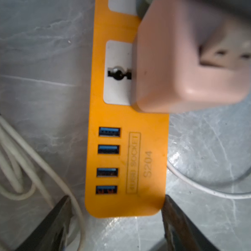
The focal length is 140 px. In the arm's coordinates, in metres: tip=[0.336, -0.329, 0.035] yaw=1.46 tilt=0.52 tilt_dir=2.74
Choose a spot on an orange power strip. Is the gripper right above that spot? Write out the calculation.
Orange power strip: pixel (127, 165)
Going straight down, the gripper lands at: (117, 202)
Offset right in the image ≈ 0.004 m
Offset up in the image ≈ 0.027 m
Image right, in the arm's axes = (cos(yaw), sin(yaw)) = (cos(1.46), sin(1.46)) = (0.111, 0.994)
Image up, in the arm's axes = (-sin(yaw), cos(yaw)) = (-0.994, 0.111)
Move = offset right · image right + offset up · image up = 0.004 · (0.111, 0.994) + 0.027 · (-0.994, 0.111) = (-0.026, 0.007) m
Target = tip + move = (0.336, -0.329) + (-0.026, 0.007) = (0.310, -0.322) m
Length of the move = √((-0.026)² + 0.007²) = 0.027 m
Lined up (within 0.02 m)? 0.027 ≥ 0.02, so no
